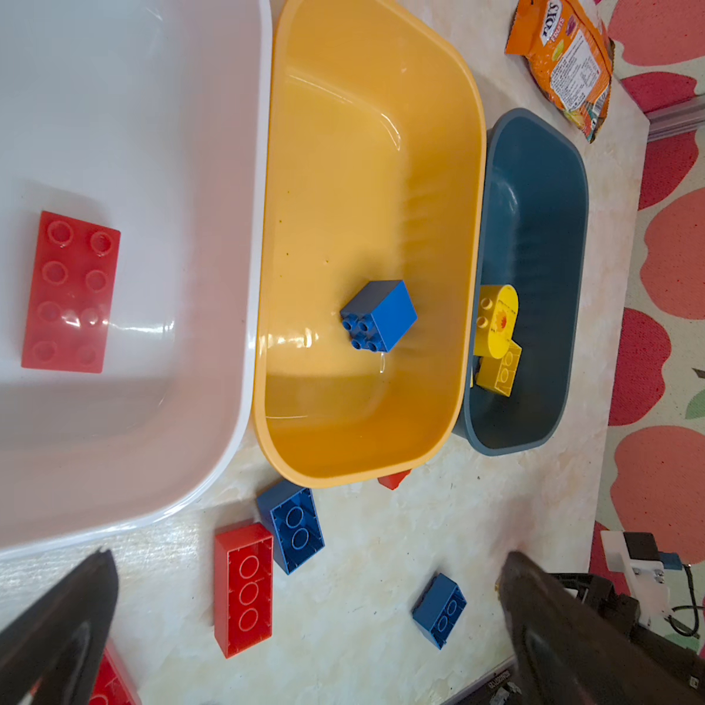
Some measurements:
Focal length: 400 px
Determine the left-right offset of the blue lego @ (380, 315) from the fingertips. right 52 mm
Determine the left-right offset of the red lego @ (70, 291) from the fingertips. left 104 mm
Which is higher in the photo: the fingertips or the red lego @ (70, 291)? the red lego @ (70, 291)
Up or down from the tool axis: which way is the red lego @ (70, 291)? up
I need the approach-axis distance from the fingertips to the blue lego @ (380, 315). 185 mm
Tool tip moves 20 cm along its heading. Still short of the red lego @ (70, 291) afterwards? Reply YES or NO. NO
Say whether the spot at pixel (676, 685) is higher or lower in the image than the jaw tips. lower
